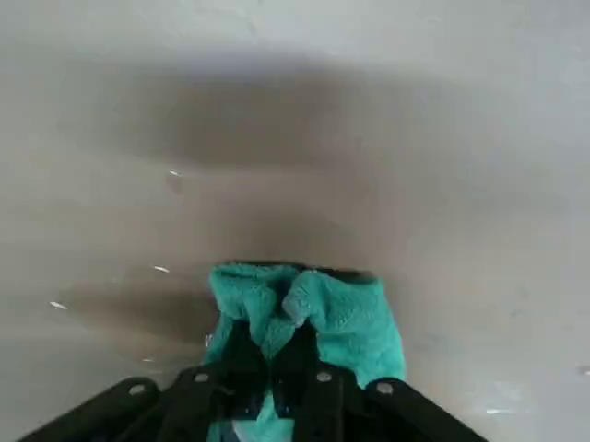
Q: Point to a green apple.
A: This photo doesn't show any green apple.
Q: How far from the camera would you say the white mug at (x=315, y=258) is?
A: This image doesn't seem to have a white mug in it.
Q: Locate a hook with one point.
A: No hook in view, so I can't say.
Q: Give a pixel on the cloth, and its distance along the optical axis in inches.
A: (x=317, y=308), 5.6 inches
